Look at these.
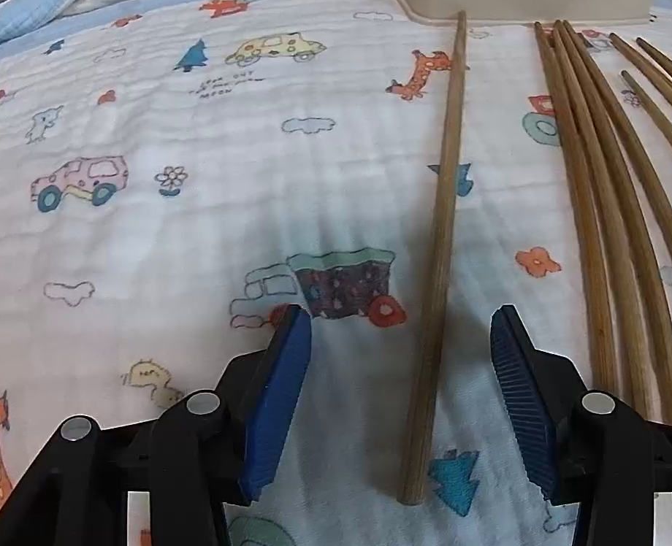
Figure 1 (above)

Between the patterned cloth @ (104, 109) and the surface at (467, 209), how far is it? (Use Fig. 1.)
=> 17.6 centimeters
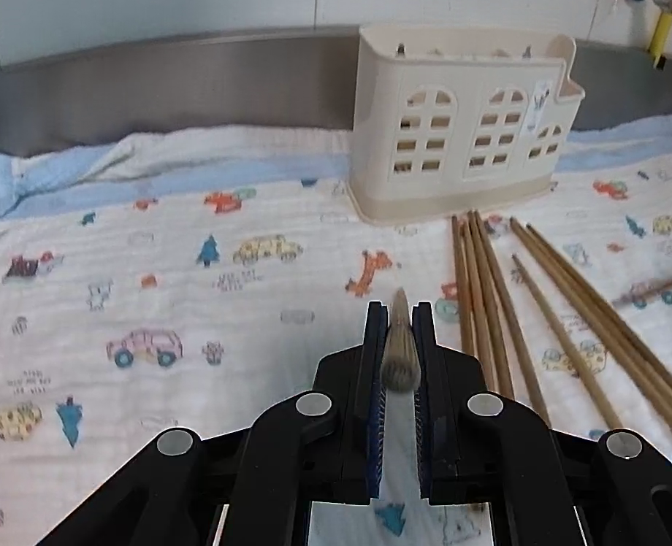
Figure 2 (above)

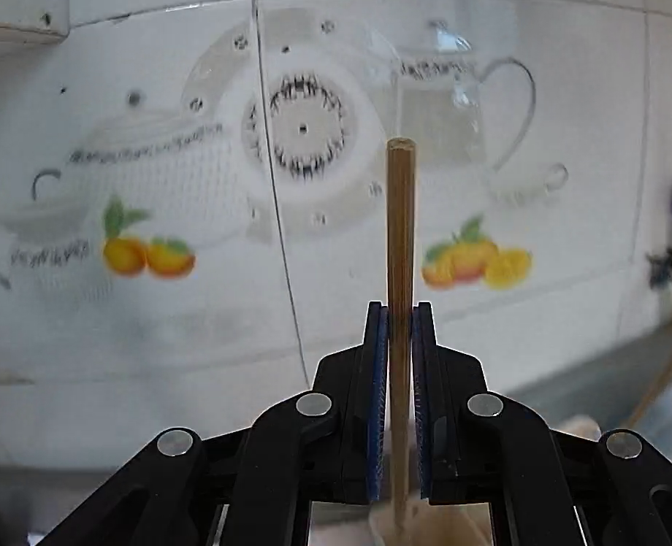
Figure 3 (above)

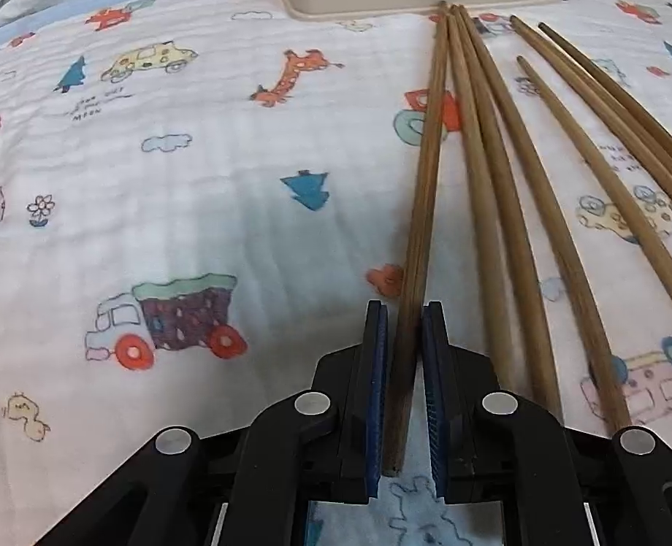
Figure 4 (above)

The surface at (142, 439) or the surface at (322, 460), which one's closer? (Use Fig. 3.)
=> The surface at (322, 460)
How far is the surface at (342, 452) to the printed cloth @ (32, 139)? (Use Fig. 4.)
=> 18.9 centimeters
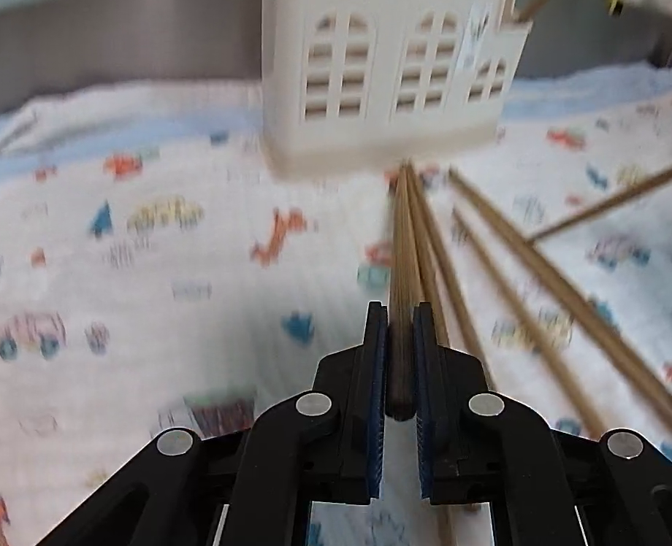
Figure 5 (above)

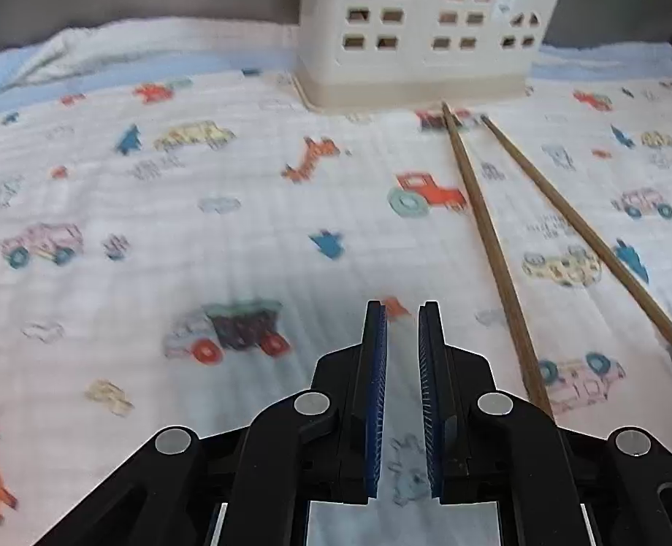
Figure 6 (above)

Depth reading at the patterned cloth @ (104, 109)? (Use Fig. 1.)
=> 19.1 centimeters
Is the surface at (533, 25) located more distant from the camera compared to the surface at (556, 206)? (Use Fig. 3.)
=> No
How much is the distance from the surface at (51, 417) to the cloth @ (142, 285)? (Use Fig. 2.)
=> 11.7 centimeters
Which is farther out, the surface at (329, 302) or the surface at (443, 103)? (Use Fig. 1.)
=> The surface at (443, 103)
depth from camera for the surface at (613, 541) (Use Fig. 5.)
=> 5.4 centimeters
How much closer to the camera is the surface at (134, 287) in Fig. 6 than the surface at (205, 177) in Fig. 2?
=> 18.7 centimeters
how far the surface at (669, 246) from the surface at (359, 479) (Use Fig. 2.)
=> 41.1 centimeters
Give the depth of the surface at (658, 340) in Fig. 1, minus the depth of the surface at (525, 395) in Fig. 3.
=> -29.1 centimeters
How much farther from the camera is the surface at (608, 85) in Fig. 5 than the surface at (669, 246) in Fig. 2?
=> 11.9 centimeters
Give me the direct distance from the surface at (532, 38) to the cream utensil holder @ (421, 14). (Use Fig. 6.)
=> 11.0 centimeters
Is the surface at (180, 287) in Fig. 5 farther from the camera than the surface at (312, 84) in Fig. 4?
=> Yes
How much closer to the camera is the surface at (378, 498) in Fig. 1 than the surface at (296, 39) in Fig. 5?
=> 11.8 centimeters
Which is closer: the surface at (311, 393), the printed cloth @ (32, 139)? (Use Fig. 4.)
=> The surface at (311, 393)
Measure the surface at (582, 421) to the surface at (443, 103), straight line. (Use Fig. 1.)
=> 15.1 centimeters
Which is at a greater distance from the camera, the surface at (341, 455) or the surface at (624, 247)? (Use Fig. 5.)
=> The surface at (624, 247)
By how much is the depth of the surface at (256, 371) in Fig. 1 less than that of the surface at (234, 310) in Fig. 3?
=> 22.5 centimeters
